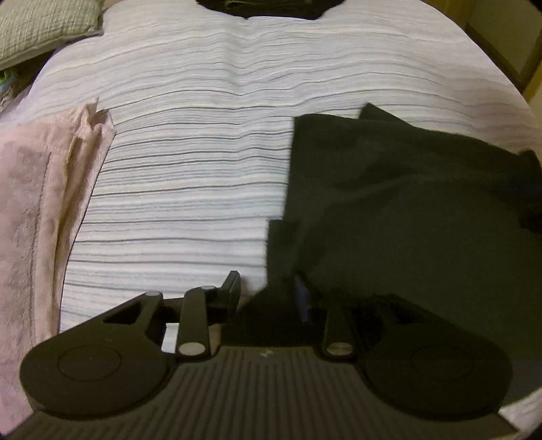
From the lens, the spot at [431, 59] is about 25.1 cm away.
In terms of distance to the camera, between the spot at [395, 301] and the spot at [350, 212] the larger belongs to the spot at [350, 212].
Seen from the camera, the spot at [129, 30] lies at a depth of 30.9 cm.
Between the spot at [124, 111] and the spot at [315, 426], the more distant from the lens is the spot at [124, 111].
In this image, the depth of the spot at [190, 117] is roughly 22.2 cm.
